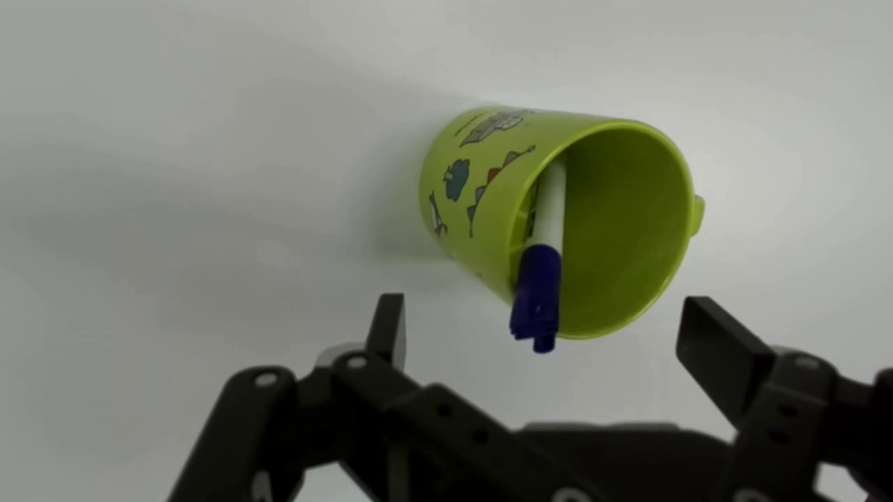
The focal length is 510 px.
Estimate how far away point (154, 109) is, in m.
0.198
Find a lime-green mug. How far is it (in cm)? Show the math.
Pixel: (633, 206)
Opposite edges: (447, 127), (673, 275)
Size in the image = sqrt((673 - 447)**2 + (275 - 127)**2) = 270 px
True size ~ 11.6 cm
Depth = focal length * true size / size in the image = 510 * 11.6 / 270 = 21.9 cm
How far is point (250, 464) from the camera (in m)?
0.084
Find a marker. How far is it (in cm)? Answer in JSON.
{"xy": [534, 307], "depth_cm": 16.6}
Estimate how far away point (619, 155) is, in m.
0.206
